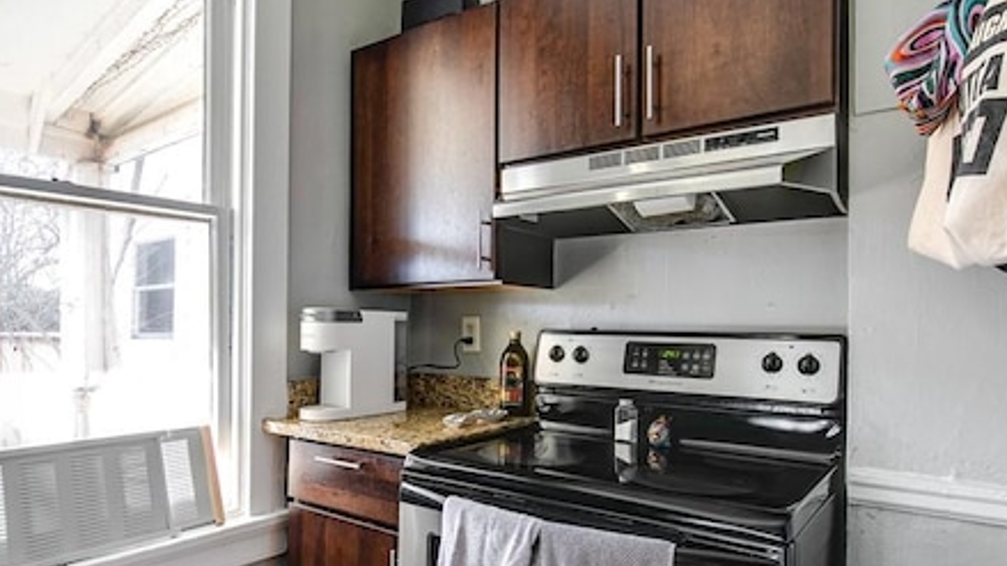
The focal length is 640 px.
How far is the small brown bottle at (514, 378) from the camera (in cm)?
202.5
